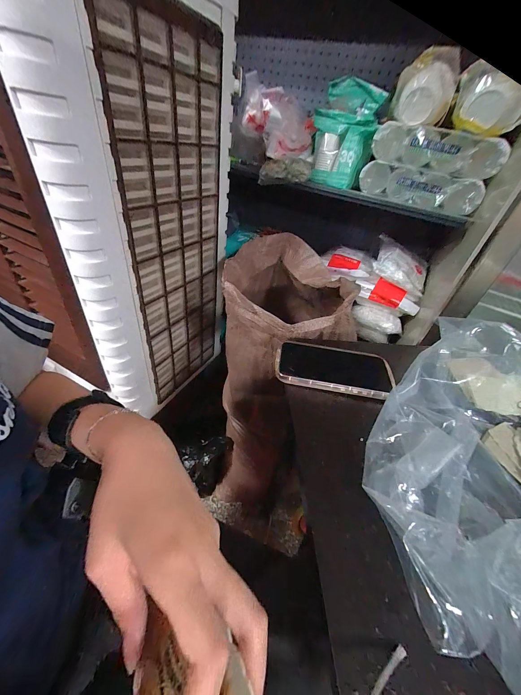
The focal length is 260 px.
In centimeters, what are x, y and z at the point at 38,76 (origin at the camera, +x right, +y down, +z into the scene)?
(-25.1, -30.7, 29.2)

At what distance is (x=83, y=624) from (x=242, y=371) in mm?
396

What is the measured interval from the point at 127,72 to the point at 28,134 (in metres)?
0.159

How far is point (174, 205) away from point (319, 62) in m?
0.717

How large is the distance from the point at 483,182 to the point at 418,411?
2.141 feet

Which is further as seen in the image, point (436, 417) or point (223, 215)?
point (223, 215)

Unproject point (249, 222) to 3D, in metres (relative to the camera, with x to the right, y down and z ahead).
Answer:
(-0.046, -0.504, 1.042)

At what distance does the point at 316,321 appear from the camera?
41.4 centimetres

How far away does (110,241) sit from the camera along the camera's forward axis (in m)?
0.426

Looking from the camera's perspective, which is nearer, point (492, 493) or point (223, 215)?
point (492, 493)

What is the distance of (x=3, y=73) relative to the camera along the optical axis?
0.284 meters

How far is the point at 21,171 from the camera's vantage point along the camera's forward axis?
0.343m

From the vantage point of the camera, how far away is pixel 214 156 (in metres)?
0.543

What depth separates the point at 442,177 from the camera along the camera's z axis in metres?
0.612

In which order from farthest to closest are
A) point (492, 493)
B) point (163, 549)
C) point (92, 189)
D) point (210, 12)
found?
point (210, 12) → point (92, 189) → point (492, 493) → point (163, 549)

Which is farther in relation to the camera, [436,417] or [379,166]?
[379,166]

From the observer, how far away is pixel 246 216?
1022mm

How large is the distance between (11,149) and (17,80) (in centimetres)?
7.5

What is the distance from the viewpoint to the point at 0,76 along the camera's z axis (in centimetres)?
28.5

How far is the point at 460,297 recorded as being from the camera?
54.7cm

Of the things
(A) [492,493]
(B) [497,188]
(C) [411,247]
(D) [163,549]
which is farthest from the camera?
(C) [411,247]

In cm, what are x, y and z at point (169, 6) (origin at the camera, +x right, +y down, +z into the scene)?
(-12.7, -47.5, 36.0)

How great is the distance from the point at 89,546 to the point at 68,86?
47.4cm
